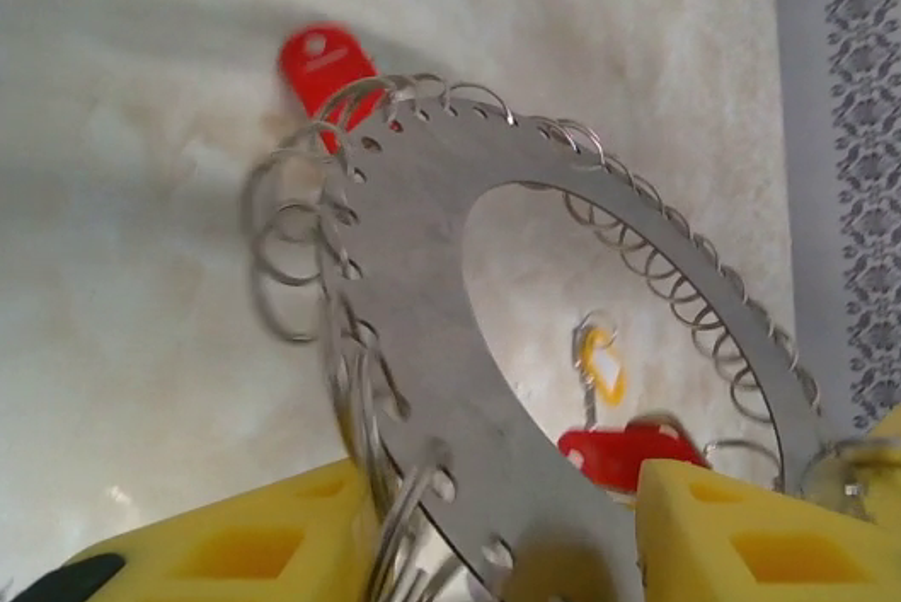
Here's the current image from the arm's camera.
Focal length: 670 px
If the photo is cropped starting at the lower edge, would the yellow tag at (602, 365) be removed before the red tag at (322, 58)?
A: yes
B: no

A

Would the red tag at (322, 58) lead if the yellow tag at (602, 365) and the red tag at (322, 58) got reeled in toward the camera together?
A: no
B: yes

B

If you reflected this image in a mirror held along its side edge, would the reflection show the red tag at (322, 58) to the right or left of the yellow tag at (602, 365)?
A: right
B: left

A

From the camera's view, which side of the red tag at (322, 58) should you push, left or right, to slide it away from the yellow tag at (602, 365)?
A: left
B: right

B

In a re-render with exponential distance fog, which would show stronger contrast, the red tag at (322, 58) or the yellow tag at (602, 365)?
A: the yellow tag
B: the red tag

B

